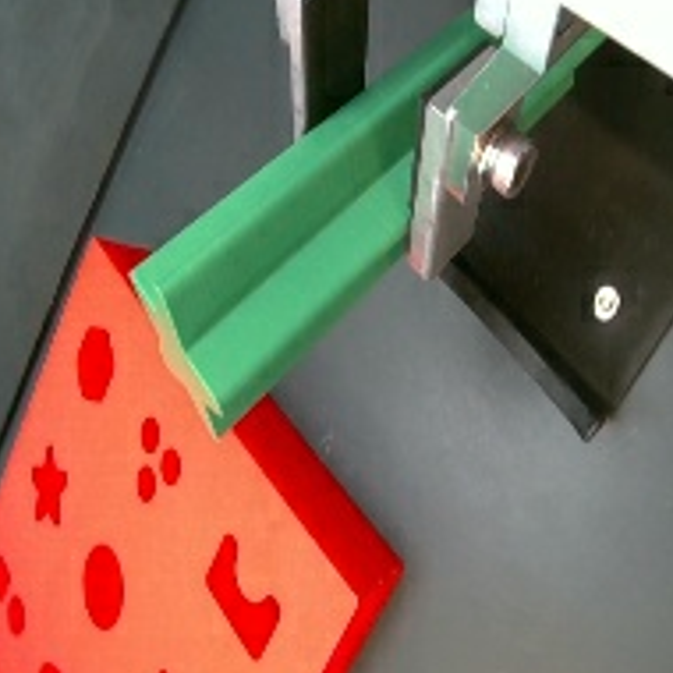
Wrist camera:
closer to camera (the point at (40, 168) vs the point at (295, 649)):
point at (295, 649)
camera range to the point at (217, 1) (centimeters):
36.0
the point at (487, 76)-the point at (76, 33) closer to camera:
point at (487, 76)
